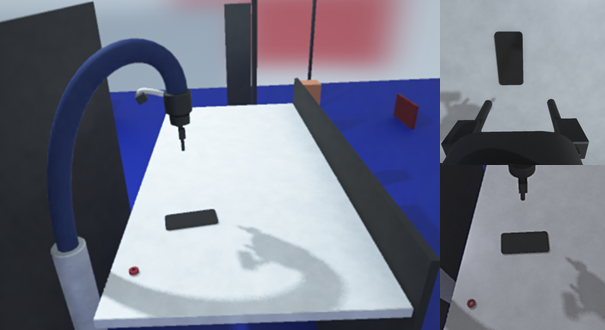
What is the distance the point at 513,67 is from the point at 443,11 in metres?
0.227

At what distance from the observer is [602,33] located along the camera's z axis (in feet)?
1.131

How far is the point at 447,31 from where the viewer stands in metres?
0.347

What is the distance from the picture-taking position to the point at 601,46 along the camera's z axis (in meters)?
0.359

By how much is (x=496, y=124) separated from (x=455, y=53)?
28.1 cm

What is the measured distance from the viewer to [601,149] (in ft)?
1.752

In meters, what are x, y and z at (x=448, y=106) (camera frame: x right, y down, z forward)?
(-0.255, 0.084, 0.447)

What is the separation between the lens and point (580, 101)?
0.435m

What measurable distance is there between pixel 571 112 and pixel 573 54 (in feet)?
0.699

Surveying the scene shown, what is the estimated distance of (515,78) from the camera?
1.288ft

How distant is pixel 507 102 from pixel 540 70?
0.160 meters

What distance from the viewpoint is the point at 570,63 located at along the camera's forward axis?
380 mm

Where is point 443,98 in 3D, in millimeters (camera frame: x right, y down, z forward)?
(-266, 55, 434)

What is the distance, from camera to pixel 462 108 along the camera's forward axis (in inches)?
17.73

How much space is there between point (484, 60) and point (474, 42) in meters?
0.054

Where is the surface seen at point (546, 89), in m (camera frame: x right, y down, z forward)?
(0.080, 0.025, 0.418)

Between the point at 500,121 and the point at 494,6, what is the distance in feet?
1.216

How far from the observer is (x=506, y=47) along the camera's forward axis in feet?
1.166
